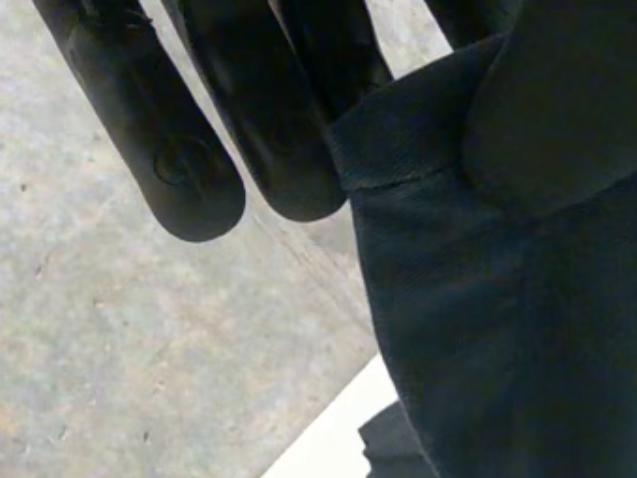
**Check: the surface at [315, 340] nearer than 1 m to camera?
(A) No
(B) Yes**
(B)

**Straight-line distance, the surface at [315, 340] to the surface at [298, 280]?
(A) 0.18 m
(B) 0.12 m
(C) 0.08 m
(D) 0.06 m**
(D)

**From the camera, how far is the surface at [340, 327]?
(A) 0.16 m
(B) 0.33 m
(C) 0.69 m
(D) 1.44 m**
(C)

**Less than 0.3 m from the camera: is that where the surface at [263, 433] is?
(A) Yes
(B) No**
(B)

**Distance of the surface at [283, 261] from the lens?
(A) 2.24 m
(B) 1.50 m
(C) 0.67 m
(D) 1.01 m**
(C)

**How far does the surface at [102, 366] lie from the point of view of this shot?
(A) 0.63 m
(B) 0.13 m
(C) 0.29 m
(D) 1.38 m**
(A)

**Can you tell how far the surface at [255, 377] is from the camera?
(A) 1.28 m
(B) 0.67 m**
(B)

